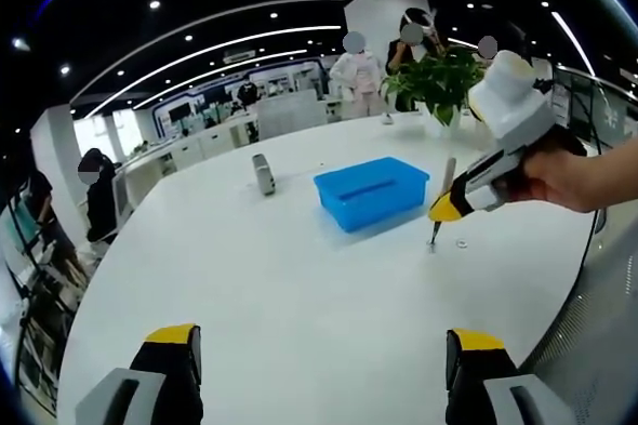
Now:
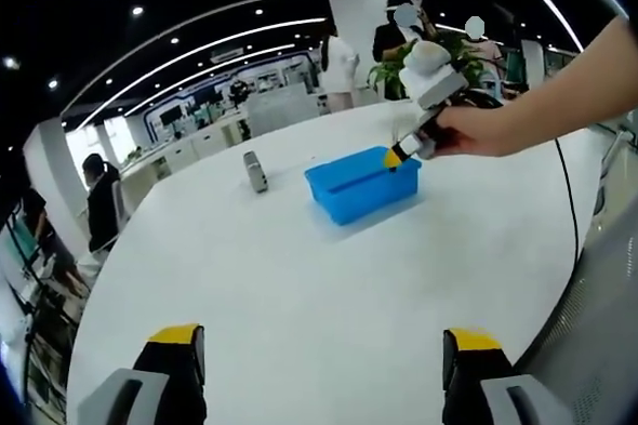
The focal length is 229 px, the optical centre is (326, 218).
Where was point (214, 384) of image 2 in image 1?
[210, 381]
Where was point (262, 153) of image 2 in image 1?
[271, 156]
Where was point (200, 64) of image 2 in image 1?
[212, 63]
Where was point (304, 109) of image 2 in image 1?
[313, 115]
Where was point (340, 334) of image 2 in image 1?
[342, 339]
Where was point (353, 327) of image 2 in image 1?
[356, 332]
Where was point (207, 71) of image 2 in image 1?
[218, 71]
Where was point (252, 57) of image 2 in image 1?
[264, 60]
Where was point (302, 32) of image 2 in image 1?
[314, 39]
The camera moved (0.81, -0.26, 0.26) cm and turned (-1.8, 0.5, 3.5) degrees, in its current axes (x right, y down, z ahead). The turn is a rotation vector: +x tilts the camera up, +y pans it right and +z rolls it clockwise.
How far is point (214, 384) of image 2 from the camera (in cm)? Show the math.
Match in image 1: (210, 381)
Lens distortion: too large to triangulate
Estimated depth ≈ 16.7 cm
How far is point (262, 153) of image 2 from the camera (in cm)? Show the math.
Match in image 1: (271, 156)
Lens distortion: small
Without the rotation = (271, 156) rotated by (1.8, -0.5, -3.5) degrees = (264, 152)
Shift in x = 264 − 262 = 2 px, too small to triangulate
Estimated depth ≈ 74.8 cm
